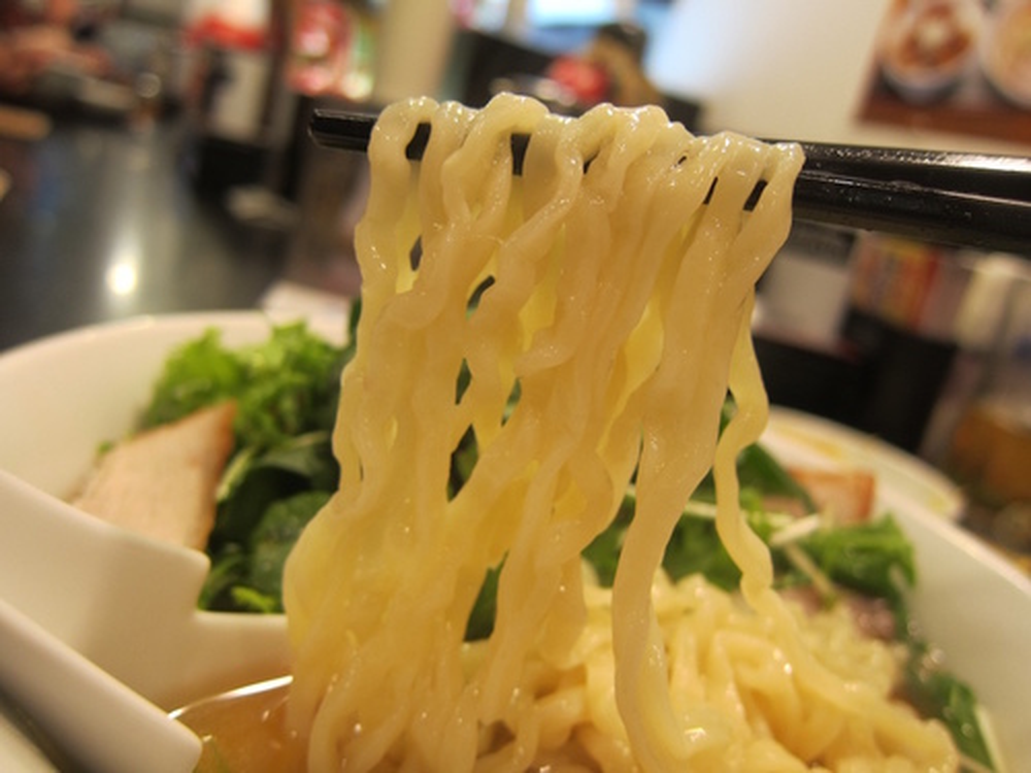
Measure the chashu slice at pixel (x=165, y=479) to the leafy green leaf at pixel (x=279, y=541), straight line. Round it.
4 centimetres
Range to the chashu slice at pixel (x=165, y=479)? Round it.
32 centimetres
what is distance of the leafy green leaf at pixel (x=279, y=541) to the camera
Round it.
31 centimetres
